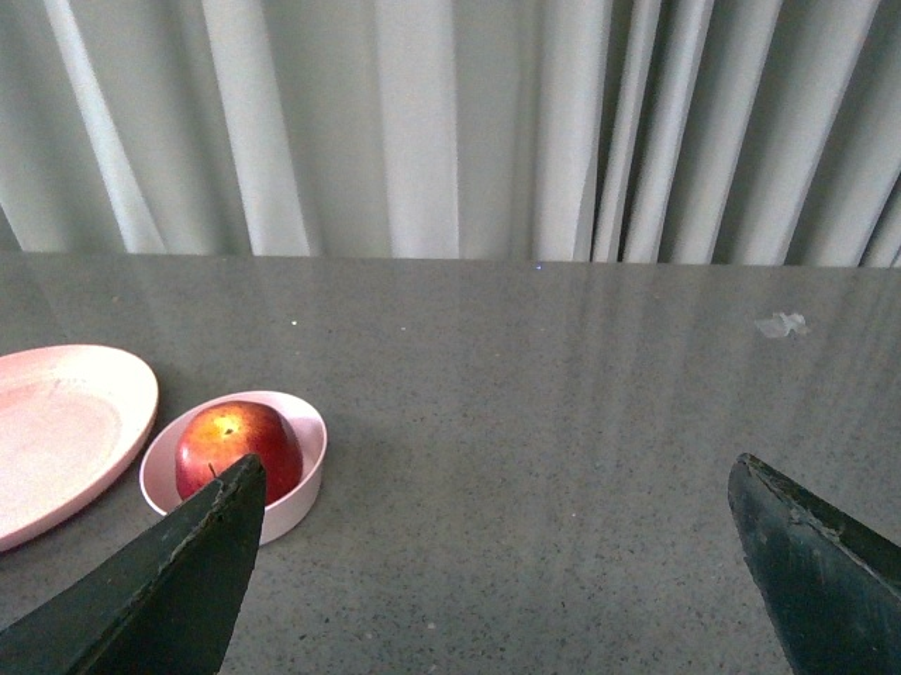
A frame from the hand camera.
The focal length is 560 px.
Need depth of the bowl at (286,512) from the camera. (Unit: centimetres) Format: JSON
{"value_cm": 36.0}
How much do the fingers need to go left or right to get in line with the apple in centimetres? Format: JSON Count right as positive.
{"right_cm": -14.5}
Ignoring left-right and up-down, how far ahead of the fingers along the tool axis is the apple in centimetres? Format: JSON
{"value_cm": 19.5}
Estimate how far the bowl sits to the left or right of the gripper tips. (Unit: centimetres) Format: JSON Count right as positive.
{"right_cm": -11.5}
